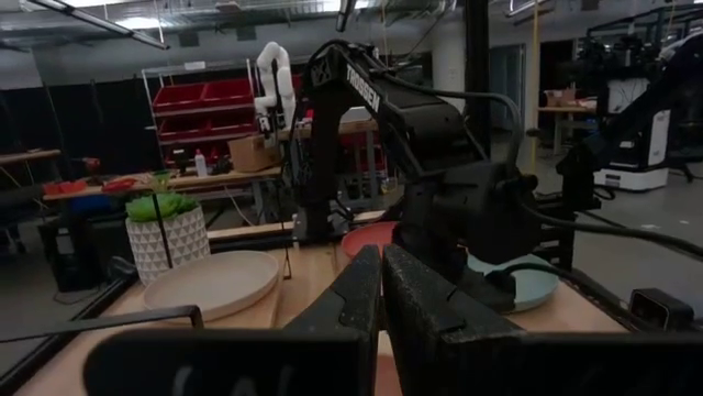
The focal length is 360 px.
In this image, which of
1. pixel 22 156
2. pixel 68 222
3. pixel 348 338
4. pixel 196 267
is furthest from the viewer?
pixel 22 156

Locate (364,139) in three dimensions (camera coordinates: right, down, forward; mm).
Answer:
(97, -602, 3448)

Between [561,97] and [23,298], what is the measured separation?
5584 mm

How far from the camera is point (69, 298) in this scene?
8.180 ft

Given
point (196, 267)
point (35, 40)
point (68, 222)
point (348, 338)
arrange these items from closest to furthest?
point (348, 338) < point (196, 267) < point (68, 222) < point (35, 40)

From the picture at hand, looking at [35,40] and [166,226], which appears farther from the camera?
[35,40]

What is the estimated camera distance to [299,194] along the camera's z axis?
0.746 metres

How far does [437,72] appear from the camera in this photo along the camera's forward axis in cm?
458.0

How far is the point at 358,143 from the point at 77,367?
10.255ft

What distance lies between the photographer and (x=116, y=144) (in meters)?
3.521

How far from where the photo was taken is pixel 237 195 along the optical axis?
3.470 m

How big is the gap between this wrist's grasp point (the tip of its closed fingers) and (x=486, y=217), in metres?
0.185

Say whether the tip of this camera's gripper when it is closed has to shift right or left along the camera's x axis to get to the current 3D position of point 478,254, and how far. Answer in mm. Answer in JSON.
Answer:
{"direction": "right", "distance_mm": 87}

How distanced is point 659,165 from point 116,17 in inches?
240.82

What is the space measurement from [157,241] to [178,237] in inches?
1.37

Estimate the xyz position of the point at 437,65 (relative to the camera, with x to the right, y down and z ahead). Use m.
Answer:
(1.078, -1.750, 4.568)

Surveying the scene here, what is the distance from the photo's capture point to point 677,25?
10.881ft

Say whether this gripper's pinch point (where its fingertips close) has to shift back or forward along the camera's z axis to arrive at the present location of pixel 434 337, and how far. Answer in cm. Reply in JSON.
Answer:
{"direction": "back", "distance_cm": 4.9}

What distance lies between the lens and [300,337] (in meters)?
0.034

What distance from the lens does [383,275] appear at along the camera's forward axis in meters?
0.089

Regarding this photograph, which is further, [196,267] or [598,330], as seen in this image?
[196,267]

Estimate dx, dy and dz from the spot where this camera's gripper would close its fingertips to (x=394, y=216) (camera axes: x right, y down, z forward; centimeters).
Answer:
(8.9, 1.7, 76.0)

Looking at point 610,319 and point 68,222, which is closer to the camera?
point 610,319

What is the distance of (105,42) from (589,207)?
17.614ft

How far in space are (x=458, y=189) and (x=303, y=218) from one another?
54.5cm

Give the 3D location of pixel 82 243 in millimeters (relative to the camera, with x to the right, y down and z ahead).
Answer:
(-1978, 307, 2566)

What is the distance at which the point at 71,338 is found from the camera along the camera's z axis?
0.513 metres
